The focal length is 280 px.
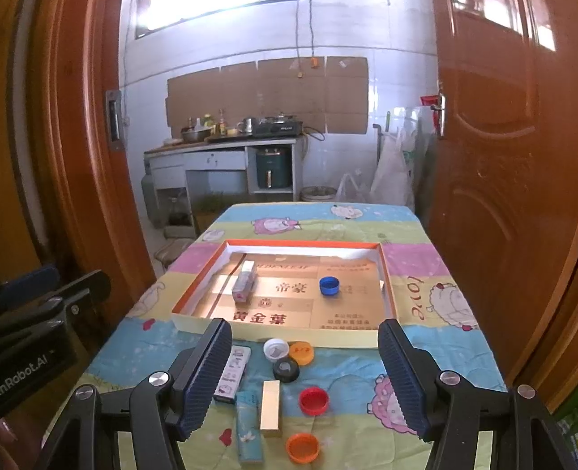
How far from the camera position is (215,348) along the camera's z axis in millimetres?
98

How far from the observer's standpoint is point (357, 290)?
408mm

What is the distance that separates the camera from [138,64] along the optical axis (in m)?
2.102

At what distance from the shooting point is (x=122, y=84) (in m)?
2.205

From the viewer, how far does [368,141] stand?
2084 millimetres

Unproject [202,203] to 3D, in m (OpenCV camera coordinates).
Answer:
(-0.708, -0.263, 2.185)

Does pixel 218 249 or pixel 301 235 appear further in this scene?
pixel 301 235

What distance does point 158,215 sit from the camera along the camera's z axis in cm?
225.1

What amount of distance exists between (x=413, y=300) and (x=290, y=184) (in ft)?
5.386

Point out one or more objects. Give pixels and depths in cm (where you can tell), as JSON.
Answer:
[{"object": "clear patterned box", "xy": [244, 283]}, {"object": "kitchen counter", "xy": [222, 144], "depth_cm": 177.8}, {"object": "white patterned box", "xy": [232, 366]}, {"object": "gold bar", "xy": [270, 407], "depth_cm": 23.1}, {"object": "shallow cardboard tray", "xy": [205, 327]}, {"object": "cartoon-print cloth", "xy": [438, 347], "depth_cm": 29.4}]

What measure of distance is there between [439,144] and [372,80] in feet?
4.081

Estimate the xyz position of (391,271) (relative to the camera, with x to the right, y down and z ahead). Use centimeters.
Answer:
(18.1, 6.4, 46.2)

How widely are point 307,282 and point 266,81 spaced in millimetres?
2115

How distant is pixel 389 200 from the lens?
61.70 inches

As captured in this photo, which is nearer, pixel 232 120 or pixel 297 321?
pixel 297 321

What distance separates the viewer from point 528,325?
0.433 metres

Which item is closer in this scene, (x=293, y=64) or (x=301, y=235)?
(x=301, y=235)

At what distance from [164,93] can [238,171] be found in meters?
1.172
